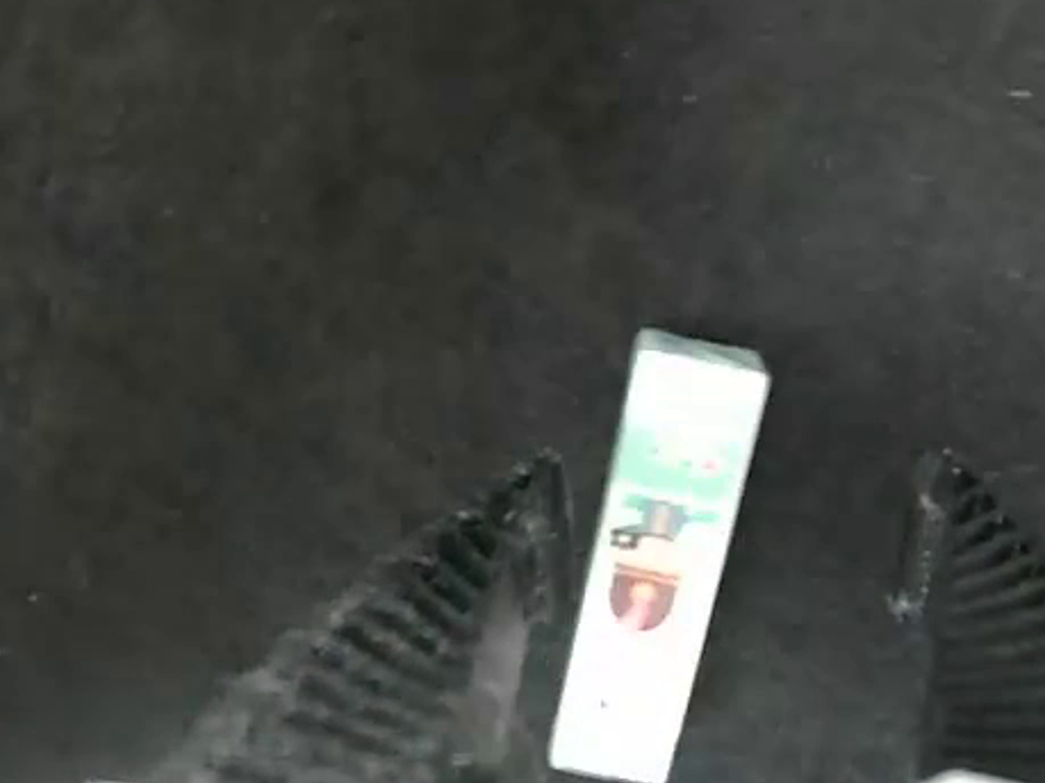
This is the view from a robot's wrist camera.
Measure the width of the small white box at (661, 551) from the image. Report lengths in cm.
1.8 centimetres
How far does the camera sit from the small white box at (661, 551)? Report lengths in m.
0.143 metres
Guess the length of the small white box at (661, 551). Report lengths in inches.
2.6 inches
